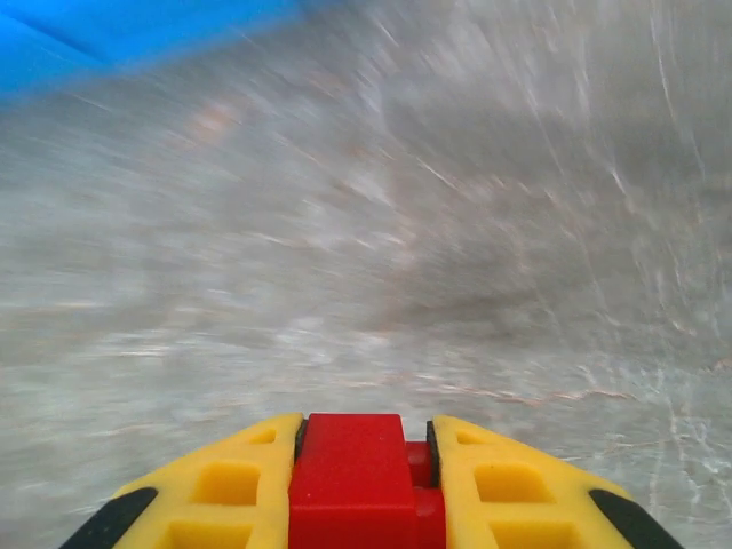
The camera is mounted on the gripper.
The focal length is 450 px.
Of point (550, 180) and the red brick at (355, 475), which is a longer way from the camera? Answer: point (550, 180)
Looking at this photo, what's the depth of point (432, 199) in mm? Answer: approx. 152 millimeters
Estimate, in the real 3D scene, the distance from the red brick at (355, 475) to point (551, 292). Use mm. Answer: approx. 103 millimeters
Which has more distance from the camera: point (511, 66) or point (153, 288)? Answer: point (153, 288)
